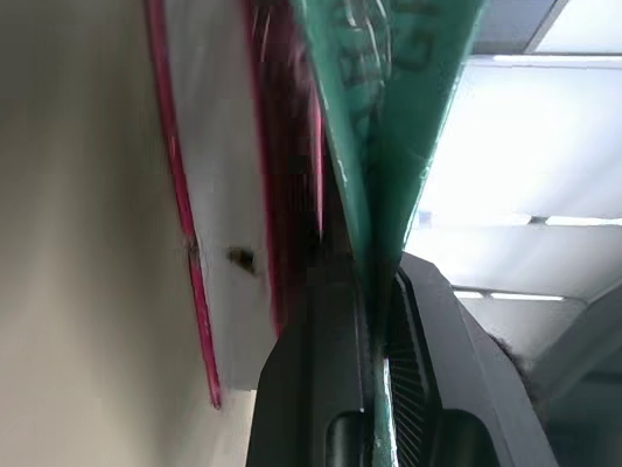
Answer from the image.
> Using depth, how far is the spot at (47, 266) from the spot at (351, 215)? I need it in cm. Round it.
~5 cm.
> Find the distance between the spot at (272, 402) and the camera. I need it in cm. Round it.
~6 cm.
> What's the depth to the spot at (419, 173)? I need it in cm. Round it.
~7 cm.
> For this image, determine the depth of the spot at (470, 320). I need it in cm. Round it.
~7 cm.
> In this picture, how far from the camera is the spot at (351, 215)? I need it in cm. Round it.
~7 cm.
